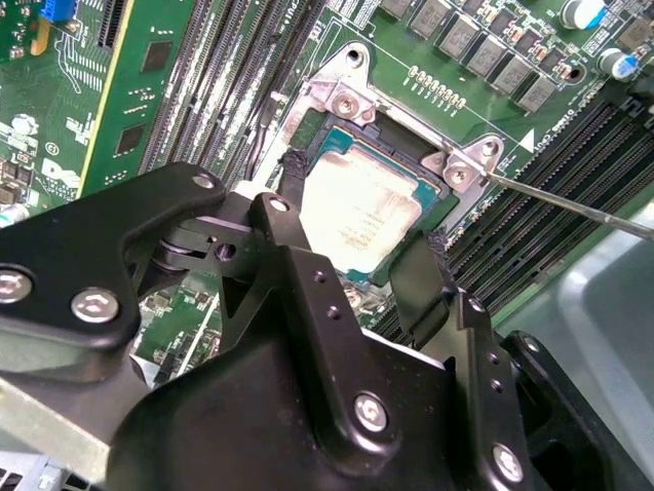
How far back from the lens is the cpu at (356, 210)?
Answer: 15.1 cm
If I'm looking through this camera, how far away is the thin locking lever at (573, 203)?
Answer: 10.5 cm
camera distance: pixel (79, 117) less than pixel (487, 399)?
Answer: nope
